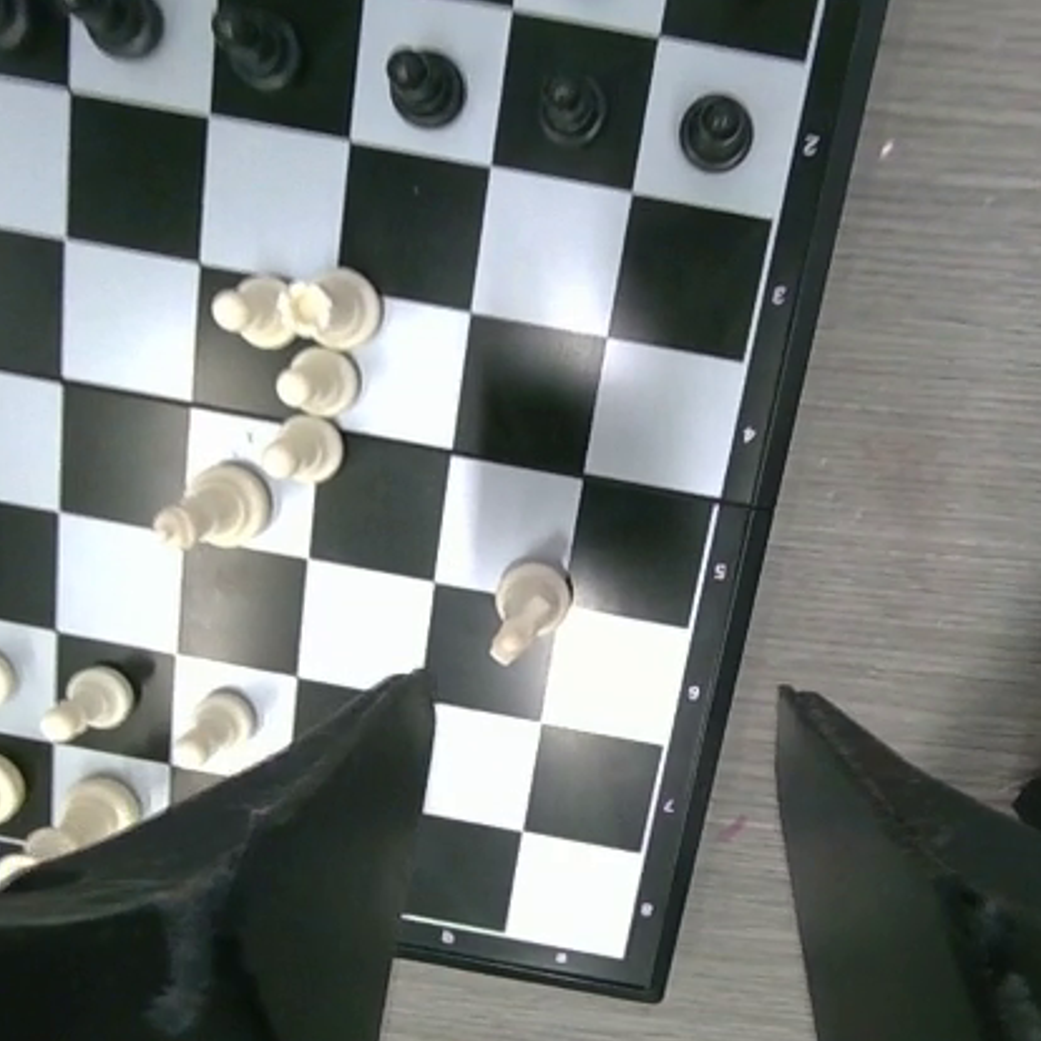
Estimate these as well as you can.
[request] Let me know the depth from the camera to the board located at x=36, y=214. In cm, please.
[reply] 22.1 centimetres
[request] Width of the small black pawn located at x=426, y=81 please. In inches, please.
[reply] 0.6 inches
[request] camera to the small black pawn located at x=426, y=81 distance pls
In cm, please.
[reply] 19.8 centimetres
